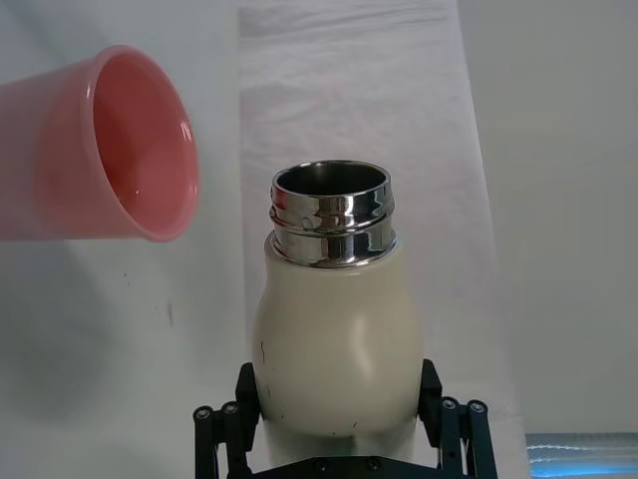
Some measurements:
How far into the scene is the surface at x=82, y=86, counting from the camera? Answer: About 10.9 cm
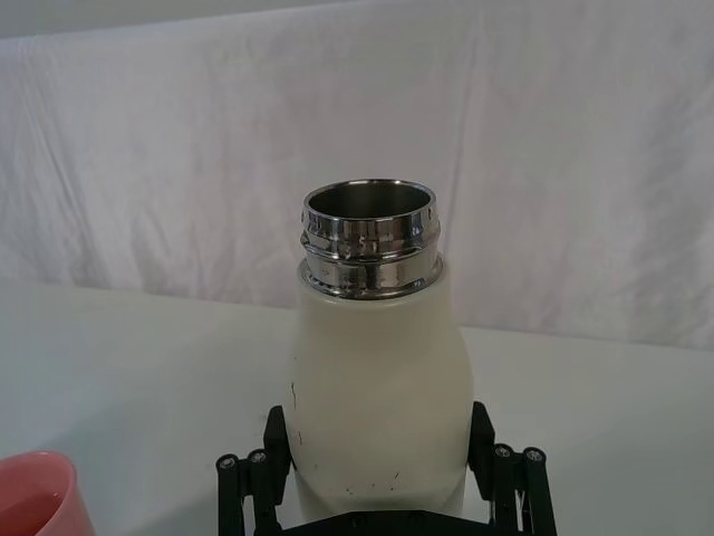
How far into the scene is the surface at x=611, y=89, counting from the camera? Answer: About 38.5 cm
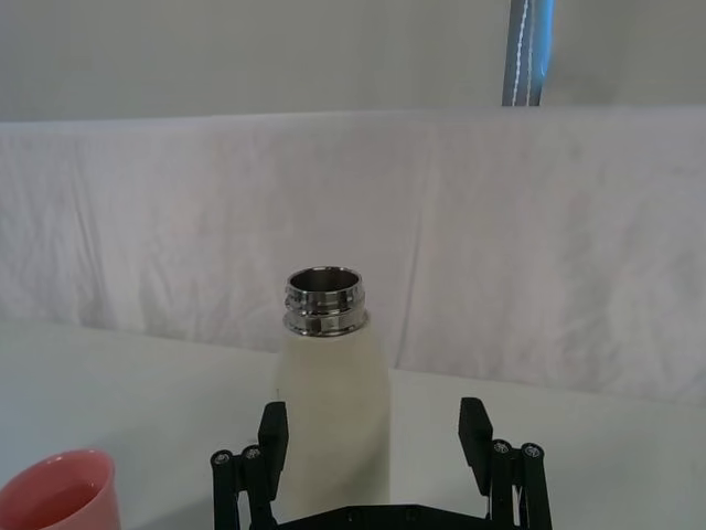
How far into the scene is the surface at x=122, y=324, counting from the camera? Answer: About 73.4 cm
